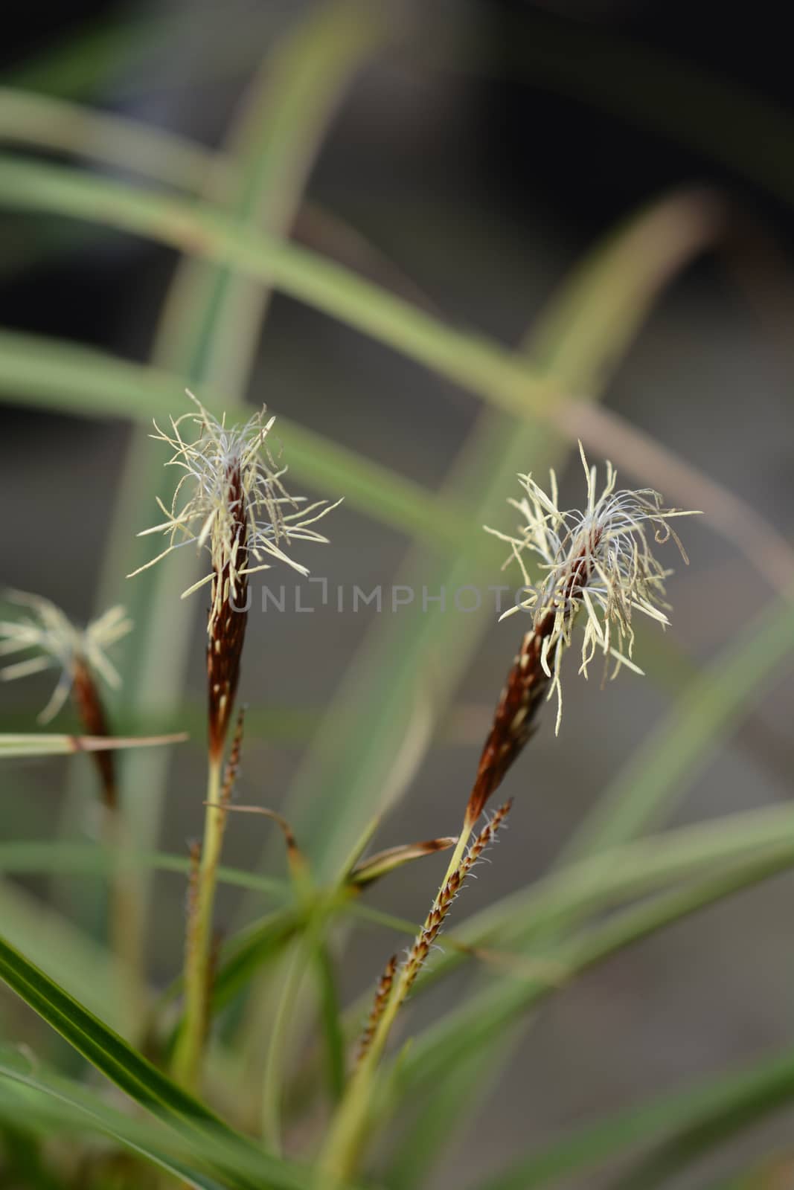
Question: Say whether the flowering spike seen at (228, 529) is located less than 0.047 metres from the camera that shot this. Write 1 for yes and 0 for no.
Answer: 0

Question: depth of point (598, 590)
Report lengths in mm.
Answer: I'd say 73 millimetres.

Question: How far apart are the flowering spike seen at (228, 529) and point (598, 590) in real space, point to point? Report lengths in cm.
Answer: Looks like 2.1 centimetres.

